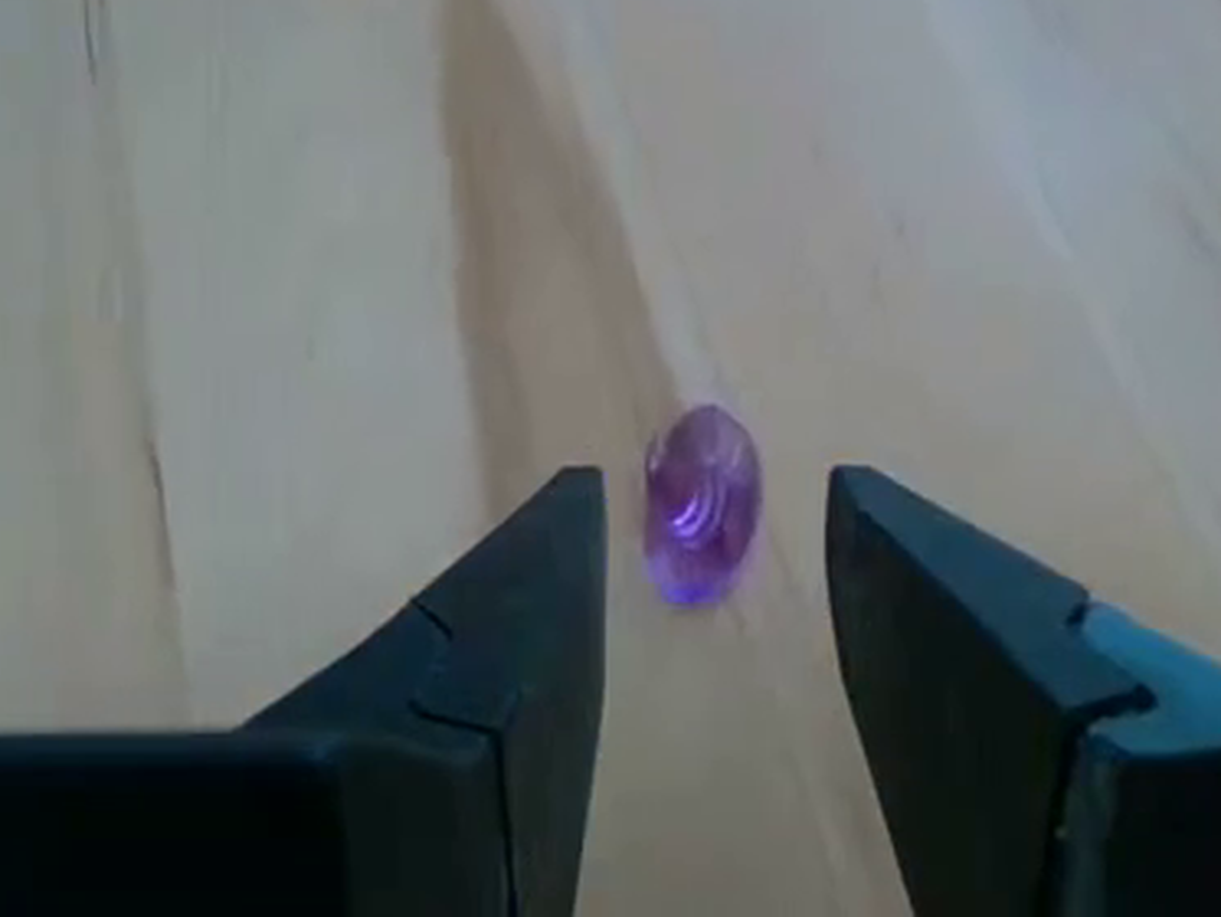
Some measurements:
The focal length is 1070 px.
Operator: Along whichever side is longest, how long is the small purple translucent witch-hat trinket?
(A) 98 millimeters
(B) 50 millimeters
(C) 25 millimeters
Robot: (C)
Operator: Find the distance between the small purple translucent witch-hat trinket and the camera.
(A) 81 millimeters
(B) 136 millimeters
(C) 226 millimeters
Robot: (B)
Operator: I need the width of the small purple translucent witch-hat trinket.
(A) 62 millimeters
(B) 30 millimeters
(C) 130 millimeters
(D) 14 millimeters
Robot: (D)
